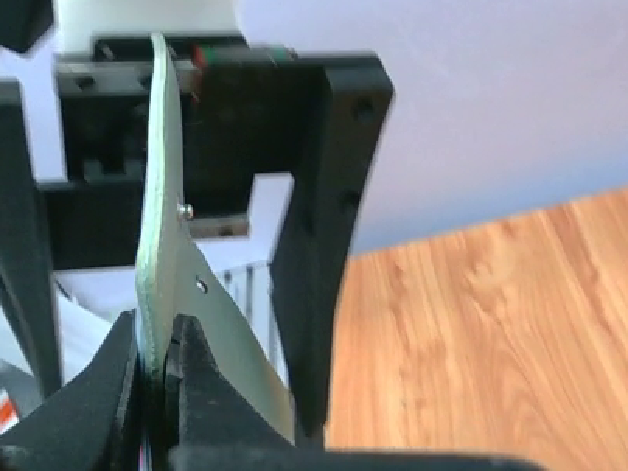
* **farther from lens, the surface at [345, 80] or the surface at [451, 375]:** the surface at [451, 375]
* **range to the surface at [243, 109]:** 21.8 centimetres
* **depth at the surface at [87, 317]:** 47.2 centimetres
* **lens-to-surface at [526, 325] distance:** 64.1 centimetres
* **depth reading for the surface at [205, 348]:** 11.8 centimetres
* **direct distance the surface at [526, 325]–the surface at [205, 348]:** 56.5 centimetres
